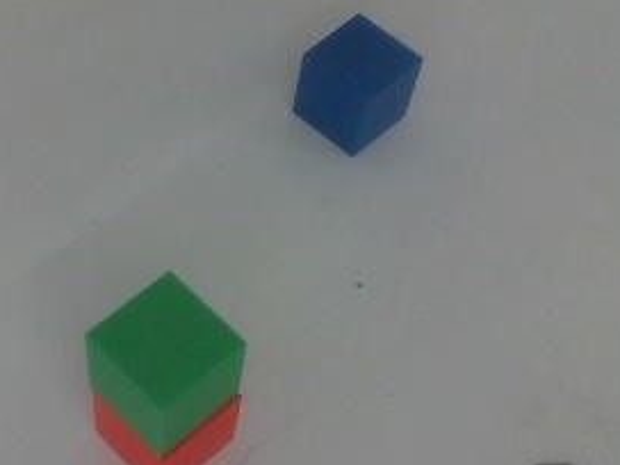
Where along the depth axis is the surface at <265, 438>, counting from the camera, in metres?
0.532
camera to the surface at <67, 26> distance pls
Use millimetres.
695
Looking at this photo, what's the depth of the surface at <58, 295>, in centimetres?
57.3
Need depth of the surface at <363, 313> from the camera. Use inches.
23.0
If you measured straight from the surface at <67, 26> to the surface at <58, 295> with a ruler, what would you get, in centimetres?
21.5
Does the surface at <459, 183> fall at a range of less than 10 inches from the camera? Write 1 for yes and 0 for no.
0
